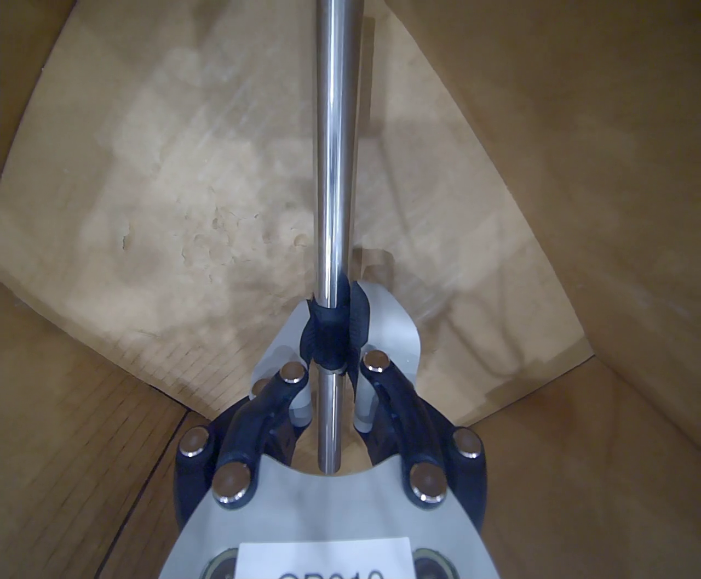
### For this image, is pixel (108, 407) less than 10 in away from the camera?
yes

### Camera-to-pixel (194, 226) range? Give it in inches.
That's 4.7 in.

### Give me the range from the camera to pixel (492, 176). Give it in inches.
Its depth is about 4.3 in.

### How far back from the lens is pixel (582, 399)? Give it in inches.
I'd estimate 5.9 in.

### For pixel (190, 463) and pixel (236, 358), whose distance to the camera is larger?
The more distant is pixel (236, 358).

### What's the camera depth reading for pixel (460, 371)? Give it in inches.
Roughly 6.4 in from the viewpoint.

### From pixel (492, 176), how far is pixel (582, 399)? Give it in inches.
I get 5.7 in.

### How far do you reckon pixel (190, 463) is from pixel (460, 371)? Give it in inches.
approx 5.9 in

